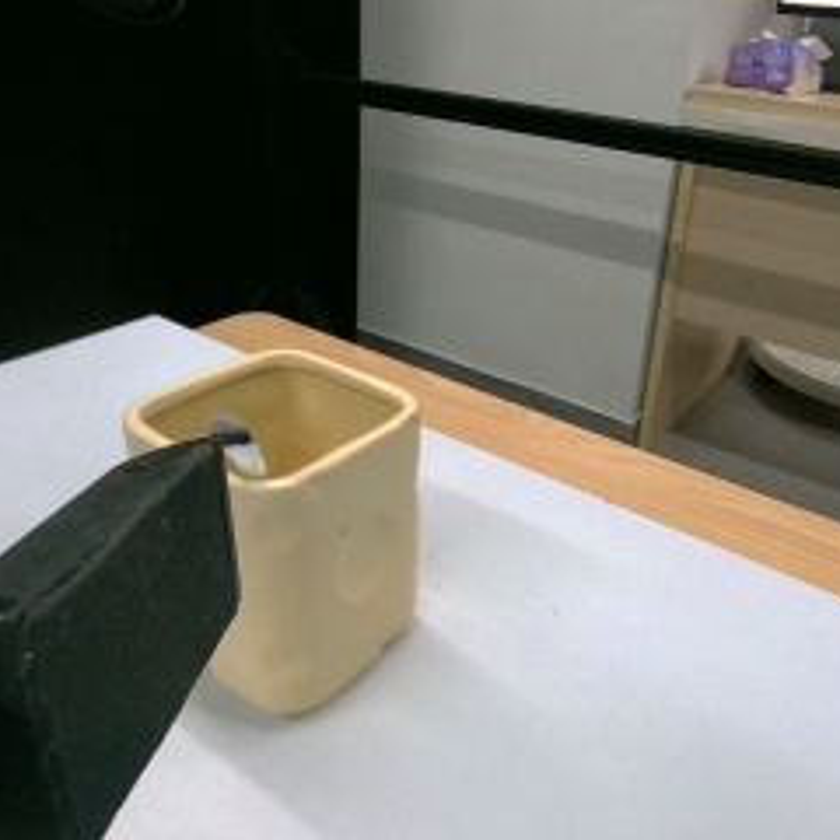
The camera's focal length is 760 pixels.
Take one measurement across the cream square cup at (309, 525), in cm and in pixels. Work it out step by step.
True size ≈ 13.0 cm
Opposite edges: (245, 357), (363, 667)
Size in the image = sqrt((363 - 245)^2 + (667 - 357)^2) = 332 px
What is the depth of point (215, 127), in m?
1.575
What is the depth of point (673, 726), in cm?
29.2
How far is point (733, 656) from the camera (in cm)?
32.6
